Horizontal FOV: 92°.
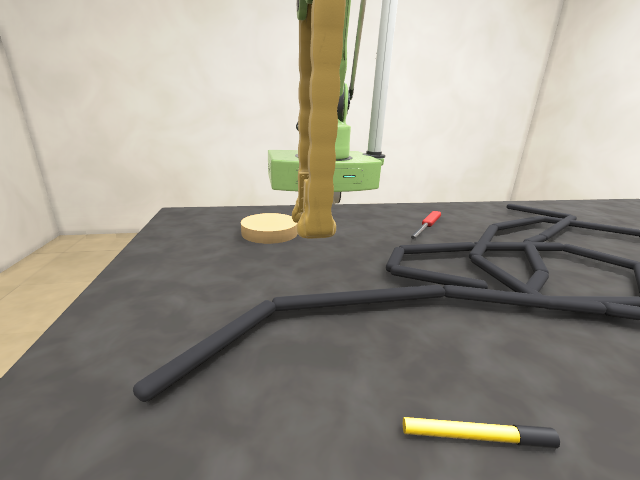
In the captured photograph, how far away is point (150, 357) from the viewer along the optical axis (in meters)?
0.27

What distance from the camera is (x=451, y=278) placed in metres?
0.39

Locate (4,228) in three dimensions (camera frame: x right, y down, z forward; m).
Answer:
(-1.921, -0.070, 1.893)

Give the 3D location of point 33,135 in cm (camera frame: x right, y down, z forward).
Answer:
(-197.6, -72.1, 214.5)

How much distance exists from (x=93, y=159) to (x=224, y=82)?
110.9cm

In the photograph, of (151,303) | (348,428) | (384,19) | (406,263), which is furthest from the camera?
(384,19)

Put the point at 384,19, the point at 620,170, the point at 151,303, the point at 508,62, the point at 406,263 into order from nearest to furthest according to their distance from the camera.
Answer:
1. the point at 151,303
2. the point at 406,263
3. the point at 384,19
4. the point at 620,170
5. the point at 508,62

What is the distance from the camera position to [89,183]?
7.621ft

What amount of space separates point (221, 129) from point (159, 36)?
0.68 meters

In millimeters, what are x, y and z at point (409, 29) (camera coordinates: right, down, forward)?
(679, -1598, 2361)

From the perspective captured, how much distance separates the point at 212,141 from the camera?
238.1cm

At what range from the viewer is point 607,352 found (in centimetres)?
29.8

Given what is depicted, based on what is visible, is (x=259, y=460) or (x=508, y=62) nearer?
(x=259, y=460)

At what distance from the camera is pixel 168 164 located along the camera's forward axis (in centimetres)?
238.1

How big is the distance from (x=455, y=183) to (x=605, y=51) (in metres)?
1.32

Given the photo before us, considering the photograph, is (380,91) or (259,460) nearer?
(259,460)

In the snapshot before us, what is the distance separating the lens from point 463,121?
271.6 centimetres

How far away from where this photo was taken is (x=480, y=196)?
3.04 metres

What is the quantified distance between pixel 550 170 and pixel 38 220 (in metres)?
4.02

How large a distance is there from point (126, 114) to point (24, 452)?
2.55 m

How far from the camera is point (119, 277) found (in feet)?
1.30

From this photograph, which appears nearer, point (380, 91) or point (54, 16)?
point (380, 91)

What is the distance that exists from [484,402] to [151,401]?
25.2 centimetres
